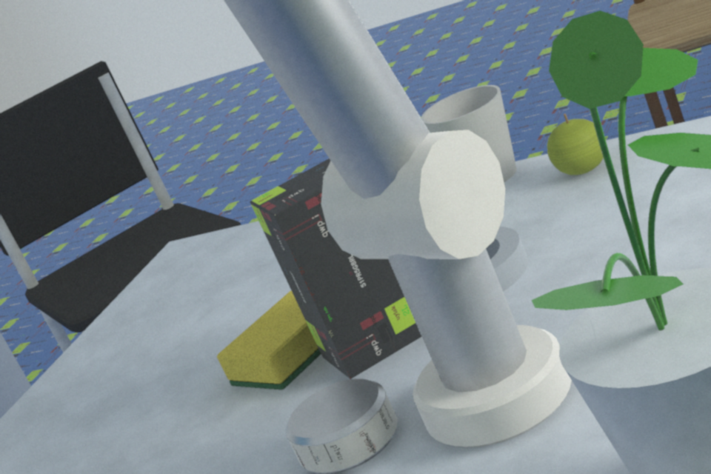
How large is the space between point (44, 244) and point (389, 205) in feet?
14.287

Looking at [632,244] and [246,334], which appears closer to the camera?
[632,244]

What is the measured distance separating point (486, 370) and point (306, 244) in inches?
8.44

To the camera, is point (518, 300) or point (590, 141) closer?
point (518, 300)

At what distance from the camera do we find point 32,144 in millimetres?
2939

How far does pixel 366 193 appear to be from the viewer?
2.867 feet

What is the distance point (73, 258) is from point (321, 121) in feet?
13.073

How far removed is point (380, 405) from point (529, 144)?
297.3 centimetres

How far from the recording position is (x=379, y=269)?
1.091 metres

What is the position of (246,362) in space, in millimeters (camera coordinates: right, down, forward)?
(-99, 114, 1147)

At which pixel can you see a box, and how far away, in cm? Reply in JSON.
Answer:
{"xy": [334, 280], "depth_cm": 107.7}

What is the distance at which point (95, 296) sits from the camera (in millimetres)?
2736

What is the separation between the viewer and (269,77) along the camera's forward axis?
239.69 inches

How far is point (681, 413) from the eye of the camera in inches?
27.84

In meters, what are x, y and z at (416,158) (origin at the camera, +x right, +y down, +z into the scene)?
(0.041, -0.053, 0.854)

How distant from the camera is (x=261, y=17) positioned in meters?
0.799

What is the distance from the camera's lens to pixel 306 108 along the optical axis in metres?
0.841

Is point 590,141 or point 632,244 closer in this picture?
point 632,244
